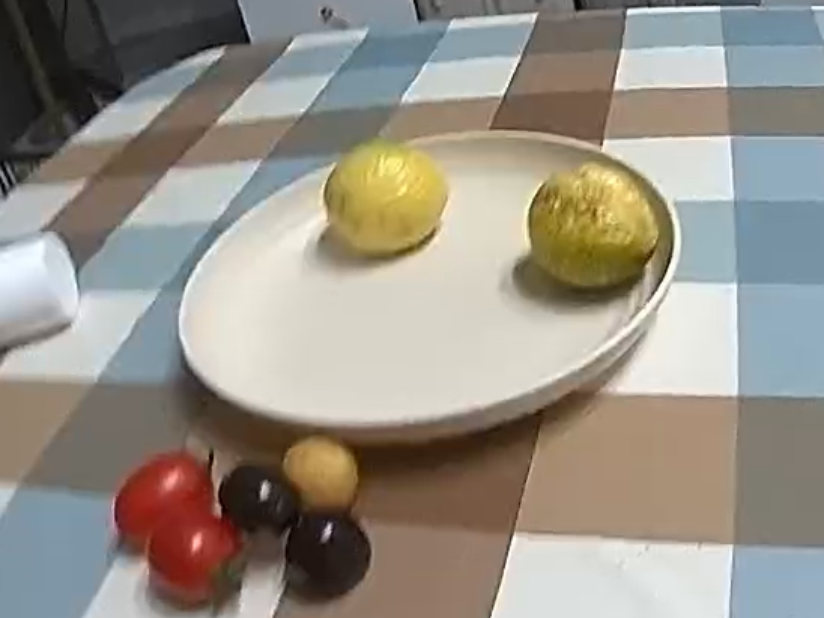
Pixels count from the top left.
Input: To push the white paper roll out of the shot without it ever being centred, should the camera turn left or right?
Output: Right.
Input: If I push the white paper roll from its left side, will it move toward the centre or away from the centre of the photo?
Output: Toward the centre.
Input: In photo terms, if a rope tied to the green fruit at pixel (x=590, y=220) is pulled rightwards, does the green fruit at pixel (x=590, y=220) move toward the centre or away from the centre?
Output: Away from the centre.
